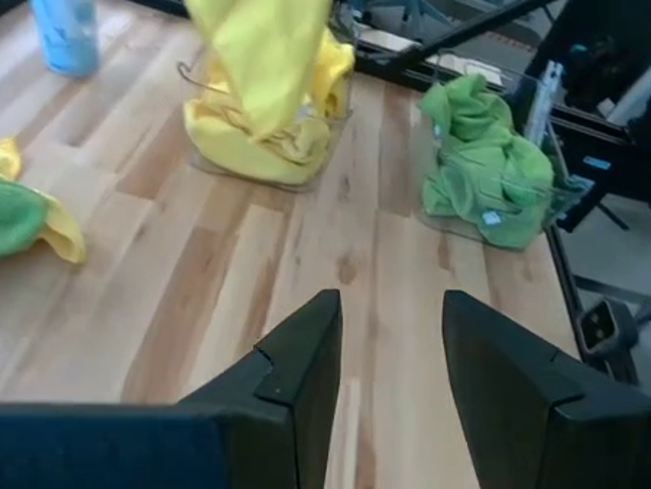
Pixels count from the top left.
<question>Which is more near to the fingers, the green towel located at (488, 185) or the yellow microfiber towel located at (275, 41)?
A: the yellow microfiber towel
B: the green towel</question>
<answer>A</answer>
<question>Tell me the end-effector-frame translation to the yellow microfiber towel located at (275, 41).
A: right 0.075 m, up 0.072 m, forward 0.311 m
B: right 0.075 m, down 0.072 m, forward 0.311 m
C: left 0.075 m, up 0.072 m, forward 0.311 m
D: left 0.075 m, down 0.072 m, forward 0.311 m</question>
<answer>C</answer>
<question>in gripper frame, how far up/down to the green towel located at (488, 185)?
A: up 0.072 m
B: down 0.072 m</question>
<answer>B</answer>
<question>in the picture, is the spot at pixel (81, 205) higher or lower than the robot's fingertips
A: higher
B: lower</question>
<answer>A</answer>
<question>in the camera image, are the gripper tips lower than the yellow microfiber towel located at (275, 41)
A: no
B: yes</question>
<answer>B</answer>
